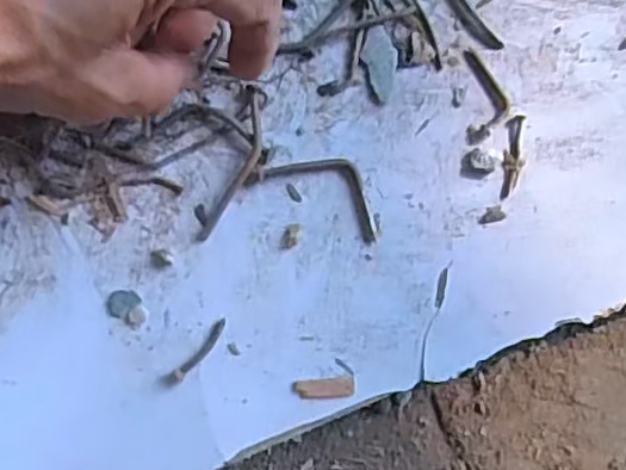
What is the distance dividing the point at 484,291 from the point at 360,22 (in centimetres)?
12.9

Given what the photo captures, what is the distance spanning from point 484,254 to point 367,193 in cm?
5.7

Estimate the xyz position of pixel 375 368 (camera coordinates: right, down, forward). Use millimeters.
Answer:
(26, 56, 321)

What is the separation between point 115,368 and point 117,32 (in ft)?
0.487

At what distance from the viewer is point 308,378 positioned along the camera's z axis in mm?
320

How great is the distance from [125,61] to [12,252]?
11.8cm

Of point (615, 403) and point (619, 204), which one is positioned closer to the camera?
point (619, 204)

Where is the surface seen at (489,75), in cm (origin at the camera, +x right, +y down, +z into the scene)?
(7.7, -7.0, 33.2)

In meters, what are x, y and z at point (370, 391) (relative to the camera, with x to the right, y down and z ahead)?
(0.024, 0.066, 0.319)

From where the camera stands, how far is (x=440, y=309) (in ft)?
1.063

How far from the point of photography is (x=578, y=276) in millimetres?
323

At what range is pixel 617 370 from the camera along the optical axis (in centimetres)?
36.1

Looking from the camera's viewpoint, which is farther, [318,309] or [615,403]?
[615,403]

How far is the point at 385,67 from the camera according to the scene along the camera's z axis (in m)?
0.331

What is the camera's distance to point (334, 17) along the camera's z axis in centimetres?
33.4

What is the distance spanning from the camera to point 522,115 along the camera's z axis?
329mm

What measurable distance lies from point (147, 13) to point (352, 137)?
0.121m

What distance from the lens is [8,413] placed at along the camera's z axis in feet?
1.026

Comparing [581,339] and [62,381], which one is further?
[581,339]

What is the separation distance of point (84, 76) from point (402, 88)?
0.151 metres

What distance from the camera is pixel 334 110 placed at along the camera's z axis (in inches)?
13.02
